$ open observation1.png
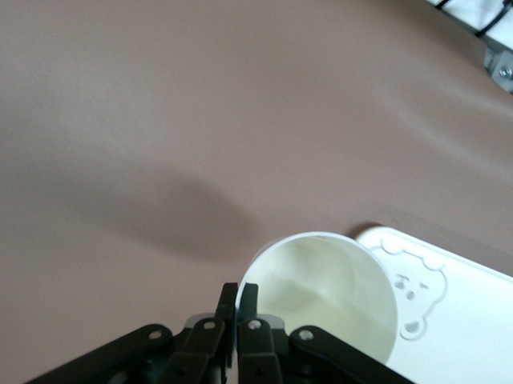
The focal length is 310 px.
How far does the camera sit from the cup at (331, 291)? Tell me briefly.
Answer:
Maybe 20.4 cm.
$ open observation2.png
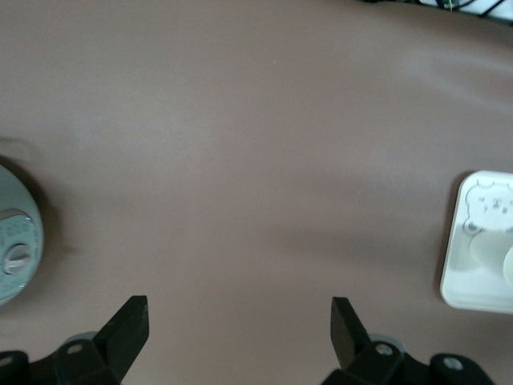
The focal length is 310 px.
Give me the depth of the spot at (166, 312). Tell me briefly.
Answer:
Approximately 50.6 cm.
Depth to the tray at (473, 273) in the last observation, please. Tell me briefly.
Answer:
Looks like 50.0 cm.
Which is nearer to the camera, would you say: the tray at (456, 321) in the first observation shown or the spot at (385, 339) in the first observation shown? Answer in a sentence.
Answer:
The spot at (385, 339) in the first observation shown is closest.
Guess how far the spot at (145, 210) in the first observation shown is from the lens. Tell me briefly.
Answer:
About 29.4 cm.
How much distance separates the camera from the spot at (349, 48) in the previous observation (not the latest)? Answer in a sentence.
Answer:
That's 30.5 cm.
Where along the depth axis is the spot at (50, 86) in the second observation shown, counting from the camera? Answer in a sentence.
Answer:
It's about 46.3 cm away.
